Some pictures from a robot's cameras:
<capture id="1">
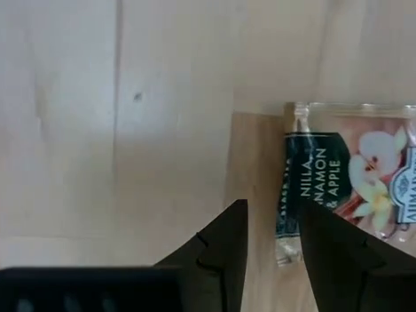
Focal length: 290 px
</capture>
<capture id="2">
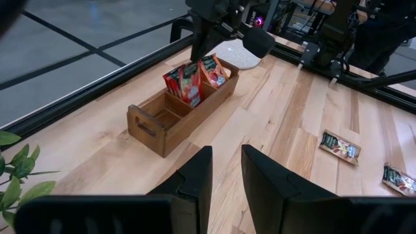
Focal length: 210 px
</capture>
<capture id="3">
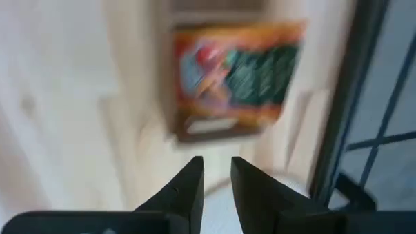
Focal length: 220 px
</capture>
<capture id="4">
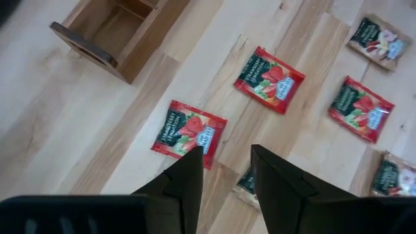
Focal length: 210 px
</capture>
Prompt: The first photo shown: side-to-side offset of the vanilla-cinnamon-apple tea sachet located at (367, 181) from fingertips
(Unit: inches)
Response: 1.5 in to the right.

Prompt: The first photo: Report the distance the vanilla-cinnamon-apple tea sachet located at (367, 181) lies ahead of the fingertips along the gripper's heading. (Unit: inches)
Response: About 0.5 in.

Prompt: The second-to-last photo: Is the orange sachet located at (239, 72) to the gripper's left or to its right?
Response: Right.

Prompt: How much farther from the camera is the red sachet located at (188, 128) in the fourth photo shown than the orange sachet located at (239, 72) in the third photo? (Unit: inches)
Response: 3.8 in.

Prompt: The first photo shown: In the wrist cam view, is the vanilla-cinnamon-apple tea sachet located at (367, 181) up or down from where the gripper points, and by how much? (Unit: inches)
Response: 0.3 in up.

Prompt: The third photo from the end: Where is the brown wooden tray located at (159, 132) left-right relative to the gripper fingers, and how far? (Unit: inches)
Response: 3.2 in to the left.

